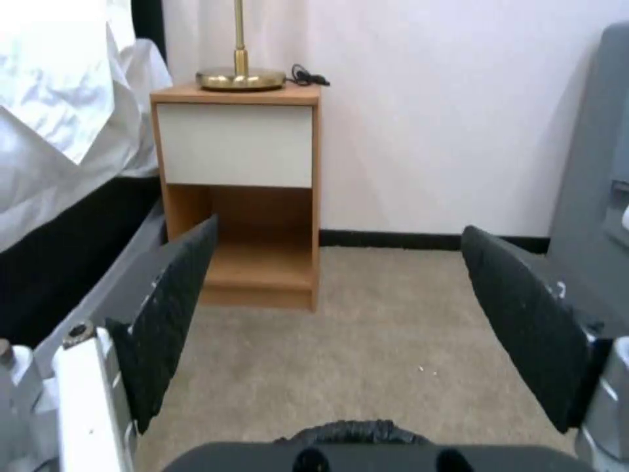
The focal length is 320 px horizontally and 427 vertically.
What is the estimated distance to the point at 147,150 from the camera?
0.799 meters

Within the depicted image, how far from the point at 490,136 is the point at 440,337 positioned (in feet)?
1.837

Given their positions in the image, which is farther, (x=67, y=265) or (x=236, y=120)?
(x=236, y=120)

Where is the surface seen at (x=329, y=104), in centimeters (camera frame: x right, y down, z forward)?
(5.2, -32.3, 105.6)

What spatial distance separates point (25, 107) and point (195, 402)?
1.577 ft

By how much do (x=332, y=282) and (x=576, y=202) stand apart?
795 mm

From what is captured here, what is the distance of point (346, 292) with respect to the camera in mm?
979

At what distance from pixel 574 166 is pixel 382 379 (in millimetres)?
852

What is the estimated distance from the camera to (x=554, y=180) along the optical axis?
1.088 m

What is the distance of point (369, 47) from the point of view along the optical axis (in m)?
1.002

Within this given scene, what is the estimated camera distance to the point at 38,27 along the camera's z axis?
440 mm

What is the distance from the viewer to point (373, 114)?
1.059 meters

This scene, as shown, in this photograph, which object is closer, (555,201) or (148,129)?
(148,129)

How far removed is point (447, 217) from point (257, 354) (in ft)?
2.508

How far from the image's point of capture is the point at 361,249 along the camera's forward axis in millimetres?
1179

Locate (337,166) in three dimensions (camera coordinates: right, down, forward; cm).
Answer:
(8.2, -18.0, 111.2)

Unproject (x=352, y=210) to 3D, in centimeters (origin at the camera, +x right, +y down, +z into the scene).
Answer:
(13.9, -6.8, 115.4)

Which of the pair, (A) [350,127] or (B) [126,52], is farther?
(A) [350,127]

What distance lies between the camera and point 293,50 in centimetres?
101.5

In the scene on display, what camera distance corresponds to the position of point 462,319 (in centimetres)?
89.4

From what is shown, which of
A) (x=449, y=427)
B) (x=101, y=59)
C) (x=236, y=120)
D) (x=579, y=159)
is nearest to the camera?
(x=101, y=59)

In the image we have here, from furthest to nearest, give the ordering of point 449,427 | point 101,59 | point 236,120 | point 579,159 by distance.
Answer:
point 579,159, point 236,120, point 449,427, point 101,59

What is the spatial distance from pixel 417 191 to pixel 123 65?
916mm
